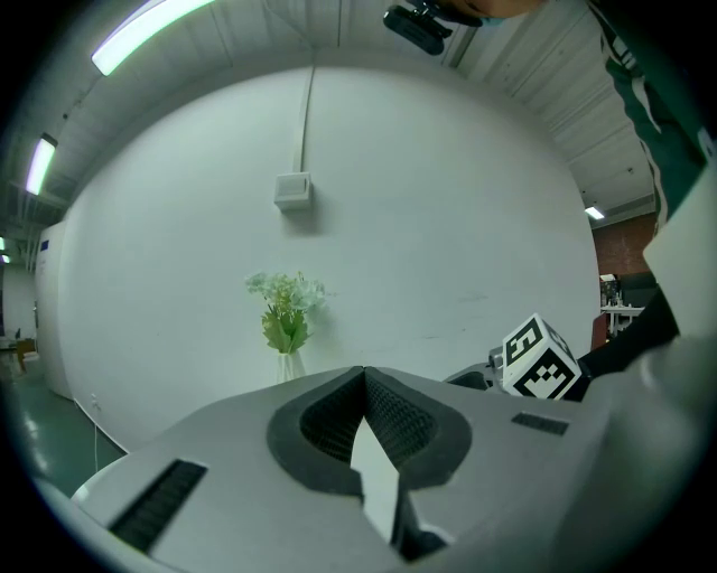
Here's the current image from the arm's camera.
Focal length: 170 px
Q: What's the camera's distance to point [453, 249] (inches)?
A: 18.0 inches
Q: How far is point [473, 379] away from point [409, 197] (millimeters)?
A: 466 millimeters
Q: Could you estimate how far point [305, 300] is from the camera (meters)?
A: 0.262 meters
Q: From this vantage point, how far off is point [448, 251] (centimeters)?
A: 45.5 centimeters
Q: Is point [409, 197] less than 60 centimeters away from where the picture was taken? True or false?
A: true
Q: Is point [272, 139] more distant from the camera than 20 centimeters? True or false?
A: true
